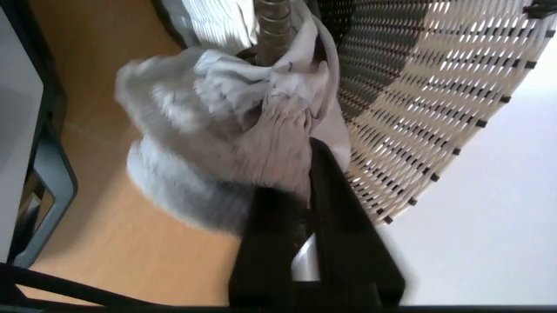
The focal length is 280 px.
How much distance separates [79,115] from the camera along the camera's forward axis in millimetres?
511

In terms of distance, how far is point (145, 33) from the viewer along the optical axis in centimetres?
50.6

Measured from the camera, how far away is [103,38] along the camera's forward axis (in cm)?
48.2

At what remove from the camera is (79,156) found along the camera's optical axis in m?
0.539

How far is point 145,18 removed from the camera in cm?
49.7

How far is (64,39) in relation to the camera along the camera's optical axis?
1.500 feet

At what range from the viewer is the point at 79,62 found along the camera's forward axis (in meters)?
0.478

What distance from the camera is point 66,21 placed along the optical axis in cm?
45.0

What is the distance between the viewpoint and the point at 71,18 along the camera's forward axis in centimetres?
45.1

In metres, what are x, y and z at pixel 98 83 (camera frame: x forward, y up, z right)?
(0.507, 0.134, -0.319)
